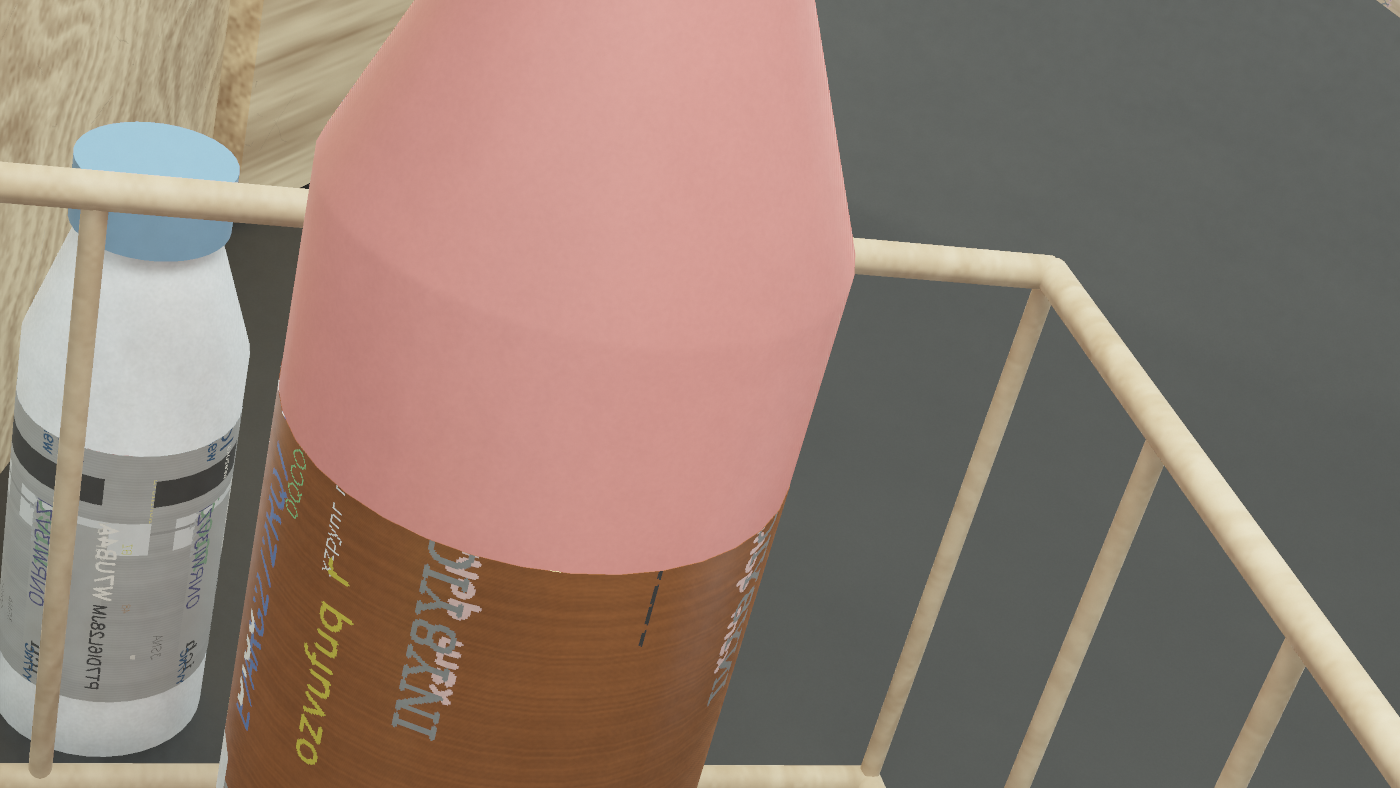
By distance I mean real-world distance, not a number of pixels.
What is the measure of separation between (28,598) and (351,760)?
0.150 meters

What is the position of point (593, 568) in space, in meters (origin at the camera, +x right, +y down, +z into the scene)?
(-0.014, 0.023, 0.287)

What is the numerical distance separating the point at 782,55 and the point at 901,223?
0.486 metres

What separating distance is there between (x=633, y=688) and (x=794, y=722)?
0.213 m

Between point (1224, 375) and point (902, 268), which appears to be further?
point (1224, 375)

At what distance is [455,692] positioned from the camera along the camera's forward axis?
0.974 ft

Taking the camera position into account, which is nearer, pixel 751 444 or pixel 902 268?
pixel 751 444

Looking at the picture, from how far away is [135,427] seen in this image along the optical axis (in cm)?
40.6

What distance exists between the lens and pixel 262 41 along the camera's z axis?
61.6cm

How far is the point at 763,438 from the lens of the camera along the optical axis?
290 millimetres

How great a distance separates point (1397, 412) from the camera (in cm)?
72.0

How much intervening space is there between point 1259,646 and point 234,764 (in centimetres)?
33.5

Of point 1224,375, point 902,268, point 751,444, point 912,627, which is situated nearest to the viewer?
point 751,444

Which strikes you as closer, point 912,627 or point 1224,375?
point 912,627

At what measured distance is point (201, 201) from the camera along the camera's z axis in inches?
14.43

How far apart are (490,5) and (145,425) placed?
0.553 ft

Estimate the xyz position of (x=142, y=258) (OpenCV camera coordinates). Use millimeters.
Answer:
(-101, -25, 394)

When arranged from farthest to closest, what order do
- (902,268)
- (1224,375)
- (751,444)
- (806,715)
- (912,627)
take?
1. (1224,375)
2. (806,715)
3. (912,627)
4. (902,268)
5. (751,444)

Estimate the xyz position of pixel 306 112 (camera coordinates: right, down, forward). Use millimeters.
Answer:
(-119, -85, 653)

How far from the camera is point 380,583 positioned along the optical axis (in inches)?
11.50

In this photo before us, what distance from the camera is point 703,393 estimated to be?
27.6 centimetres

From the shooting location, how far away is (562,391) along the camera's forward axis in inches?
10.67

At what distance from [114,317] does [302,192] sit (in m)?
0.051
